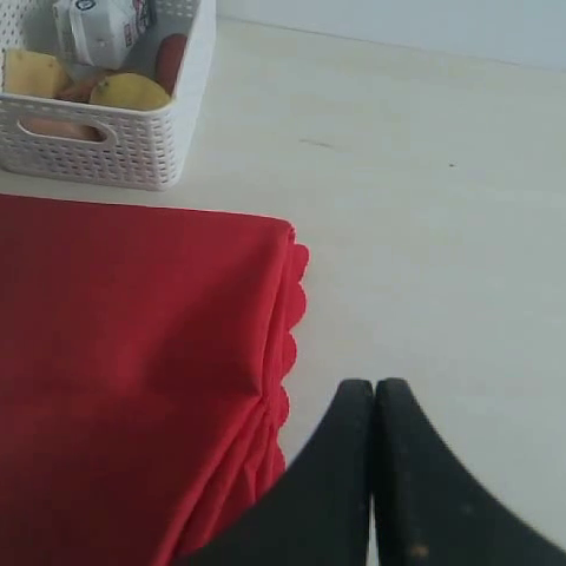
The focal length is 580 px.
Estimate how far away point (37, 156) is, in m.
0.412
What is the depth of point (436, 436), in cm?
9.3
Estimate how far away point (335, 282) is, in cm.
43.6
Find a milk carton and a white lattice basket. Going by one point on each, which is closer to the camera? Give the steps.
Milk carton: at (104, 25), depth: about 44.4 cm
White lattice basket: at (101, 147), depth: about 40.3 cm
Depths: 40.3 < 44.4
Closer: white lattice basket
